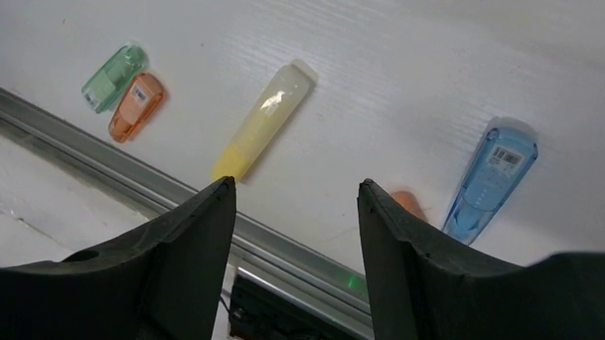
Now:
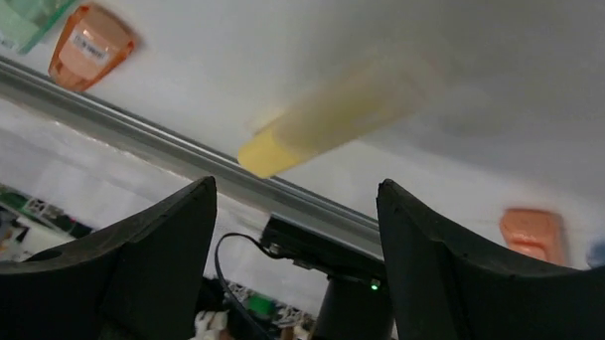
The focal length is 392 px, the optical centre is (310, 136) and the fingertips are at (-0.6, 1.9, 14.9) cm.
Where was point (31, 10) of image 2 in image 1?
[116, 74]
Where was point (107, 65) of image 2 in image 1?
[145, 107]
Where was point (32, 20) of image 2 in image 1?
[114, 82]
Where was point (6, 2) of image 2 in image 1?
[105, 72]
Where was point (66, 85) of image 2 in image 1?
[116, 136]
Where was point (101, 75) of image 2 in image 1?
[140, 119]
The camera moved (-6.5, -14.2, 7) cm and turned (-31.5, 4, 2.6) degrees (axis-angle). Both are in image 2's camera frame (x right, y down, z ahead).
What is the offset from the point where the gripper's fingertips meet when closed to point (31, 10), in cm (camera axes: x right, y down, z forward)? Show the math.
In image 1: (116, 74)
Lens distortion: small
Corrected for the turn = (116, 74) rotated by (31.5, -4, -2.6) degrees = (5, -194)
Parallax in y = -194 - 10 = -204 px
Pixels from centre = -194 - 136 = -330 px
Depth = (focal length * move down - pixels from centre * move ahead) / parallax = (392 * (-14.2) - (-330) * 7) / (-204) = (-5566.4 - (-2310)) / (-204) = -3256.4 / (-204) = 16.0 cm
Right of the camera ≈ -11.6 cm
Down from the camera ≈ -5.2 cm
Offset = (right, down, depth) - fingertips = (-11.6, -5.2, 16.0) - (-0.6, 1.9, 14.9) = (-11.0, -7.1, 1.1) cm
Would closing now pinch that exact spot? no
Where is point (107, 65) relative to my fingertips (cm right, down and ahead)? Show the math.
In image 1: (145, 107)
Lens distortion: small
Corrected for the turn = (145, 107) rotated by (31.5, -4, -2.6) degrees = (62, -141)
Parallax in y = -141 - 65 = -206 px
Pixels from centre = -141 - 136 = -277 px
Depth = (focal length * move down - pixels from centre * move ahead) / parallax = (392 * (-14.2) - (-277) * 7) / (-206) = (-5566.4 - (-1939)) / (-206) = -3627.4 / (-206) = 17.6 cm
Right of the camera = (x - centre x) * depth / focal length = (107 - 310) * 17.6 / 392 = -9.1 cm
Down from the camera = (y - centre y) * depth / focal length = (65 - 136) * 17.6 / 392 = -3.2 cm
Offset = (right, down, depth) - fingertips = (-9.1, -3.2, 17.6) - (-0.6, 1.9, 14.9) = (-8.5, -5.1, 2.7) cm
Would closing now pinch that exact spot? no
